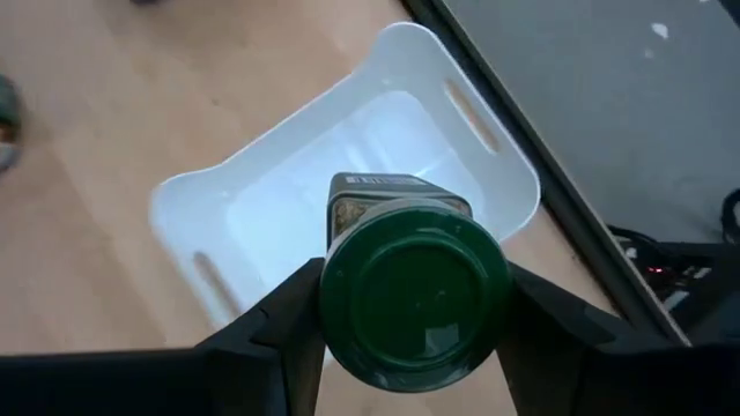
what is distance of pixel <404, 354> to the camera Roughly 8.3 cm from the viewpoint.
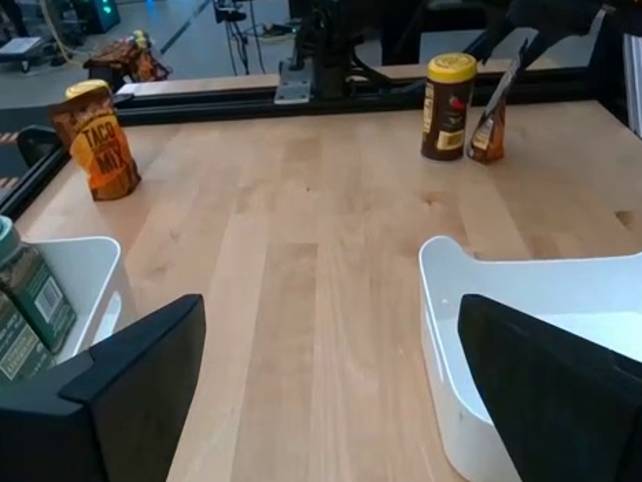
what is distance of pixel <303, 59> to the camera Roughly 72.2 cm from the viewpoint.
